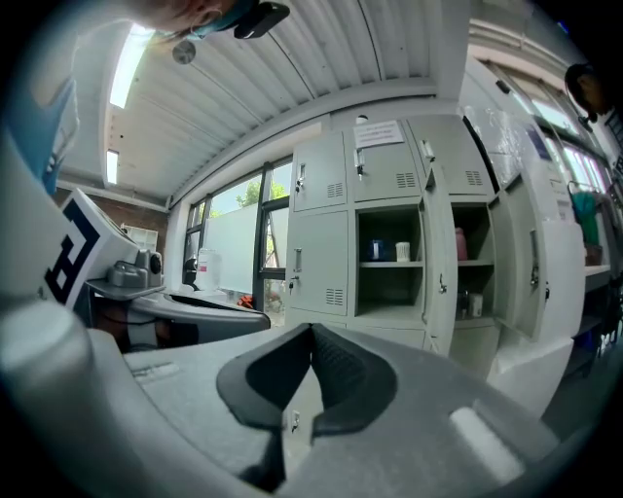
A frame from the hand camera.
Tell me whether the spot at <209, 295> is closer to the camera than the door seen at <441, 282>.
no
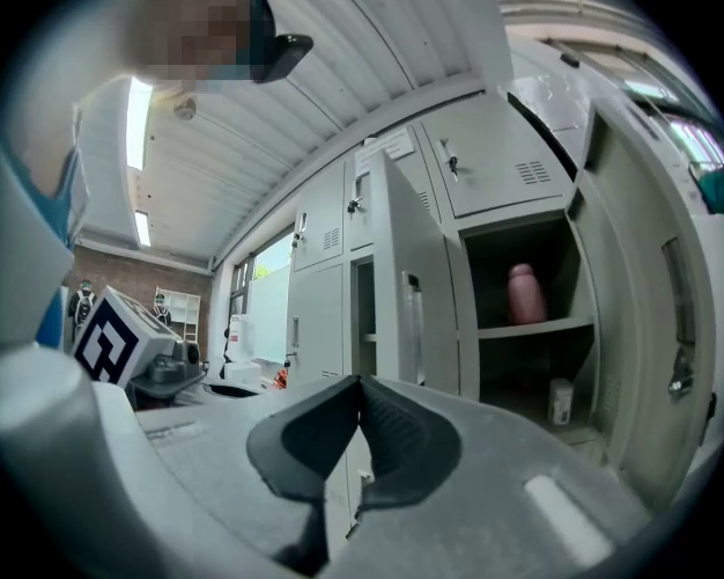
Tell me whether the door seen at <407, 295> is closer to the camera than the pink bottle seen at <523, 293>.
yes
